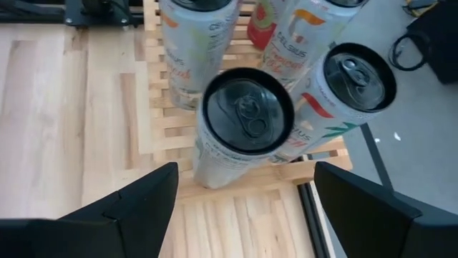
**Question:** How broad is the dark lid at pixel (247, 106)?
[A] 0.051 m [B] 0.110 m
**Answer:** [A] 0.051 m

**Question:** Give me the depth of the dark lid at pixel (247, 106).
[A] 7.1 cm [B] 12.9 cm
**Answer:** [B] 12.9 cm

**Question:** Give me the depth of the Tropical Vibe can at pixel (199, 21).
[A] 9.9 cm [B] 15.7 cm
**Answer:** [B] 15.7 cm

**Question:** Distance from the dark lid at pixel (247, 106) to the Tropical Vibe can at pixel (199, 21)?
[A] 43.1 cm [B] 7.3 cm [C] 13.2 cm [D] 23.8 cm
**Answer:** [B] 7.3 cm

